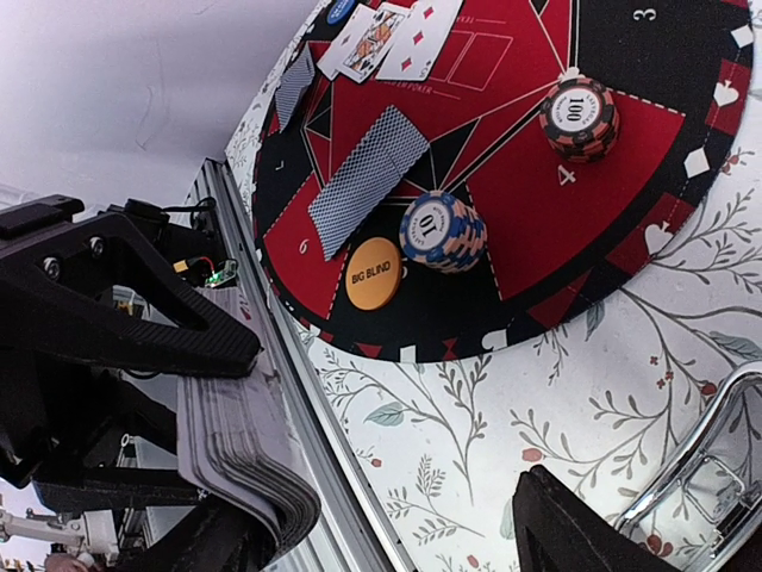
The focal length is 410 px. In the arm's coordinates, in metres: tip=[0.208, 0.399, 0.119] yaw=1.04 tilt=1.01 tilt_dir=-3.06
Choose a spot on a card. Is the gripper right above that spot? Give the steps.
Card: pixel (422, 38)
Spot straight below the gripper: (547, 446)
Offset right in the picture: about -0.044 m
Offset up in the picture: about 0.298 m
Picture right, in the arm's axes = (cos(yaw), sin(yaw)) = (cos(1.04), sin(1.04)) = (0.506, 0.862)
Picture up, in the arm's axes = (-sin(yaw), cos(yaw)) = (-0.862, 0.506)
Move = offset right * picture right + offset up * picture up = -0.044 * (0.506, 0.862) + 0.298 * (-0.862, 0.506) = (-0.279, 0.113) m
Target = tip + move = (0.208, 0.399) + (-0.279, 0.113) = (-0.071, 0.512) m
Distance to move = sqrt((-0.279)^2 + 0.113^2) = 0.301 m
Lined up (within 0.02 m)? 0.301 >= 0.02, so no
